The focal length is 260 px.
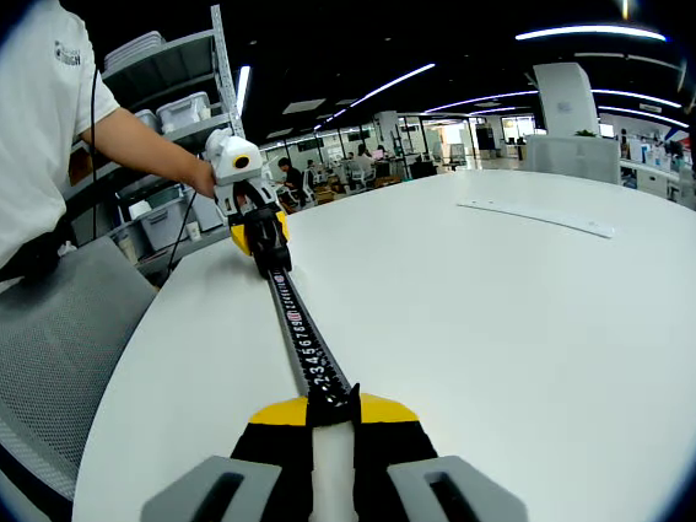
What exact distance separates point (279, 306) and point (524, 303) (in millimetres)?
218

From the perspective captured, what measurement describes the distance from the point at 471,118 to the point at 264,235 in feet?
21.830

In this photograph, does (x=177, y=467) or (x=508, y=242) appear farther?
(x=508, y=242)

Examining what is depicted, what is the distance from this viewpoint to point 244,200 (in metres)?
0.381

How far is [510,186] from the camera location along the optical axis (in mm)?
558

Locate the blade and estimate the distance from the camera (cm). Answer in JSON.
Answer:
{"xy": [305, 335], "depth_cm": 16.7}

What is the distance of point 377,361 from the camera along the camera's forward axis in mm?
151

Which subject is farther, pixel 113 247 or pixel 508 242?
pixel 113 247

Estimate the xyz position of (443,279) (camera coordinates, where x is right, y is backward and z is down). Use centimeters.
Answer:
(8.7, -22.4, 1.6)

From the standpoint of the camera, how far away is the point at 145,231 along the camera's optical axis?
1134 millimetres

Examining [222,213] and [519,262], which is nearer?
[519,262]

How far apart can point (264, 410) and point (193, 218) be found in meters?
1.445

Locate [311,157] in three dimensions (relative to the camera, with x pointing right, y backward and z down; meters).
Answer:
(-0.789, -5.371, -2.278)

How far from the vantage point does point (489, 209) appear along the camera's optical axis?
396mm

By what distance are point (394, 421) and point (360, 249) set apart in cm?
27.1

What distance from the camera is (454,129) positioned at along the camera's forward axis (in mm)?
5117

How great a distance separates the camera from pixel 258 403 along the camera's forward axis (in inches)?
5.23

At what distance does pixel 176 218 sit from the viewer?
46.85 inches
